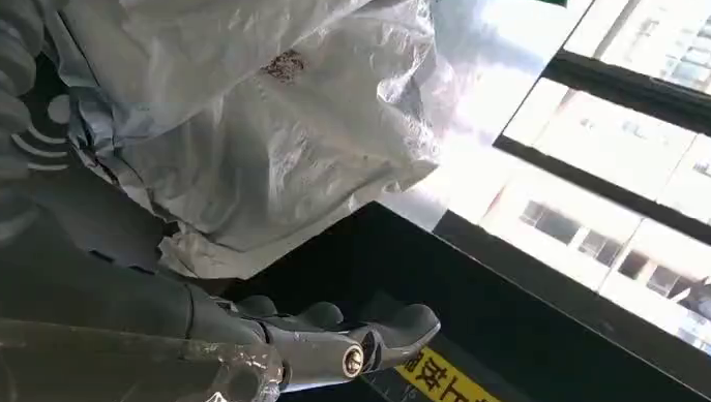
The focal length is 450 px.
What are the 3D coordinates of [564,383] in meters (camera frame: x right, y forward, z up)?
(0.091, 0.200, -0.081)

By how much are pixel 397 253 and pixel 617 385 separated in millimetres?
114

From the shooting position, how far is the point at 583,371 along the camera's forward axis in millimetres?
201

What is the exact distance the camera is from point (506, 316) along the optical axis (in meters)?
0.22

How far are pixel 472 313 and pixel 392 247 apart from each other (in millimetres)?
54

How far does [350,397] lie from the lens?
8.63 inches

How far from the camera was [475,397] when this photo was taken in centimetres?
20.6

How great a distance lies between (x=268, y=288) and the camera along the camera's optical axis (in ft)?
0.85

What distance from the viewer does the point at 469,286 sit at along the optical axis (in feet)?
0.75

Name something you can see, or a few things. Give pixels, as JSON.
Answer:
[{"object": "parcel", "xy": [280, 110]}]

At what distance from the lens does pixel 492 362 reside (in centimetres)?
21.1

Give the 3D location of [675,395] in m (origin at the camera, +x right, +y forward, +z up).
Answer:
(0.130, 0.189, -0.080)

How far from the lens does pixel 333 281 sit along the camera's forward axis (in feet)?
0.82
